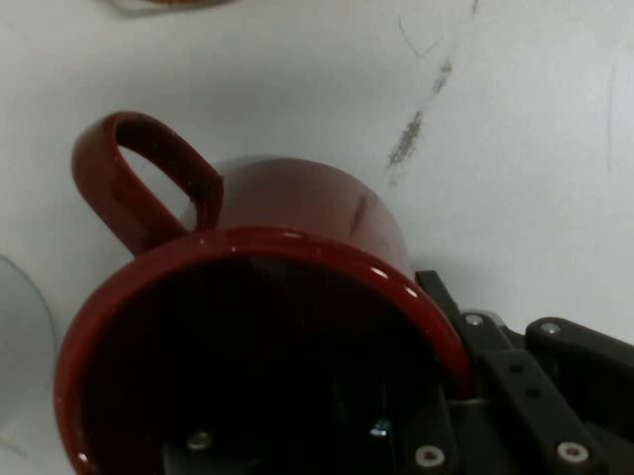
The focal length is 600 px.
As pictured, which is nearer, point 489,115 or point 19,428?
point 489,115

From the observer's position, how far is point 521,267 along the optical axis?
23.1 cm

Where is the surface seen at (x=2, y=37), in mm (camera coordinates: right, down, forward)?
(-116, -74, 222)

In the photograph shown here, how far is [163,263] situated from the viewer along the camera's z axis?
12.4 centimetres

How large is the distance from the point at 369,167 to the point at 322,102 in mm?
30

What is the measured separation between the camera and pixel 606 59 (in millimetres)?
212

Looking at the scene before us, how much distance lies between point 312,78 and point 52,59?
0.10m

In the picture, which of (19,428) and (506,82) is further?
(19,428)

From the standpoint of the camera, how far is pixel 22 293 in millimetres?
246

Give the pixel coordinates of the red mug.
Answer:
(297, 218)

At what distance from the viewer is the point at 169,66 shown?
0.724ft

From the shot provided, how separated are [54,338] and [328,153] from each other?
5.36 inches

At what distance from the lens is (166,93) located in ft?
0.73

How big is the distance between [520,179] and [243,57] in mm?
111

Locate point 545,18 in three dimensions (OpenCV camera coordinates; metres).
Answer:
(0.079, -0.076, 0.209)

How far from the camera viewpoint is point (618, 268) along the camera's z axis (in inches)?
9.02

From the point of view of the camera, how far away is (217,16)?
215 mm
